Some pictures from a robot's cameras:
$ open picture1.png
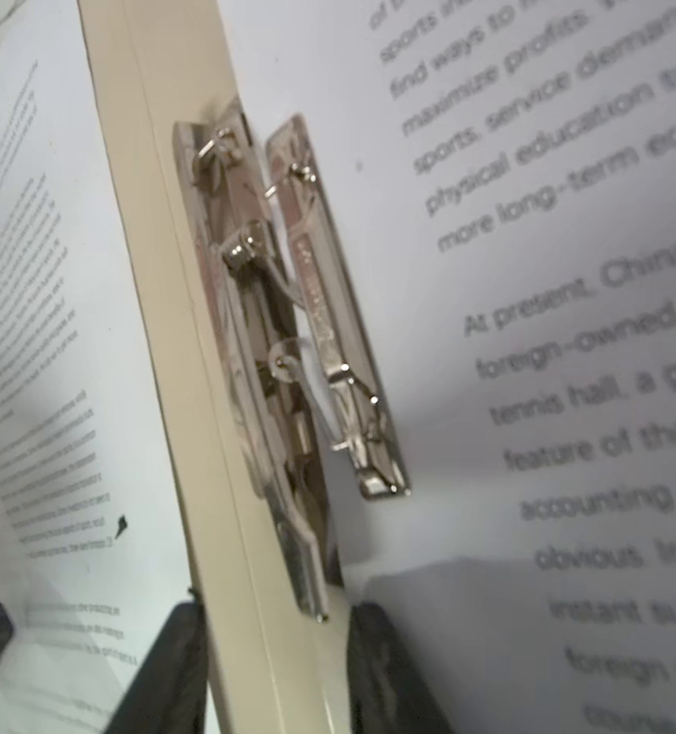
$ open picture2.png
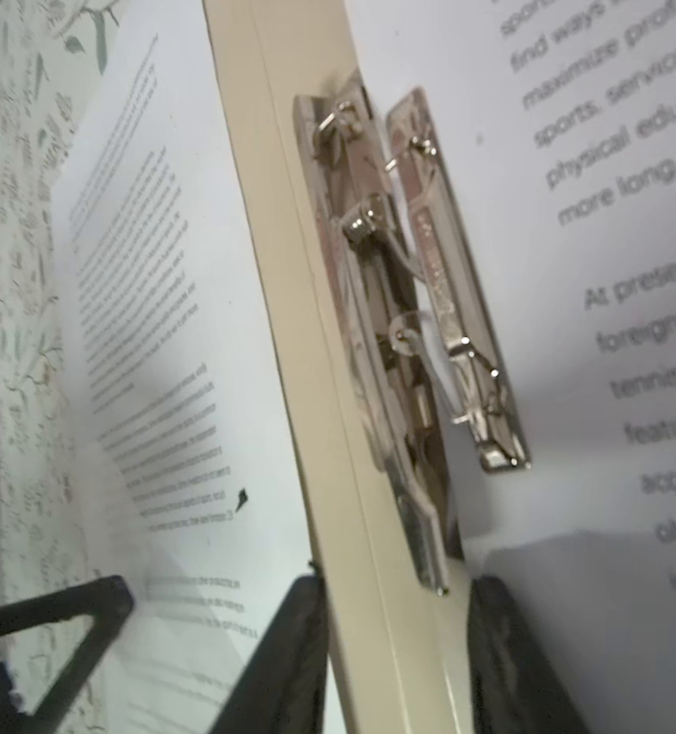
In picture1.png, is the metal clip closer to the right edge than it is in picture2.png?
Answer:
No
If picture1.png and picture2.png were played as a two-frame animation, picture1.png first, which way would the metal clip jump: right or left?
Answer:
Right
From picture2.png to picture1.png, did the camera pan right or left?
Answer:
Right
